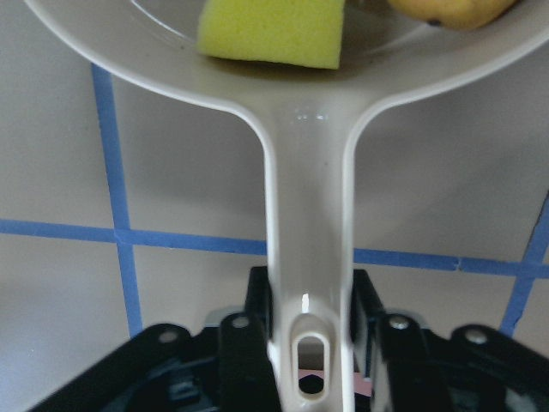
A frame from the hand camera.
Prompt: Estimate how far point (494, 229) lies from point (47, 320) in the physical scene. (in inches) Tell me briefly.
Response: Just about 10.9 in.

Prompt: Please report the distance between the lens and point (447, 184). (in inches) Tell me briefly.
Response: Looks like 8.2 in.

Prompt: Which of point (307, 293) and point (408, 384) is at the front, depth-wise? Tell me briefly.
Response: Point (408, 384).

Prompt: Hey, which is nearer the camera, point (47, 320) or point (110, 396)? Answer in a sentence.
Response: I'd say point (110, 396).

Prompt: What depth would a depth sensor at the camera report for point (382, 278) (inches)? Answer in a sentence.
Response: Its depth is about 9.0 in.

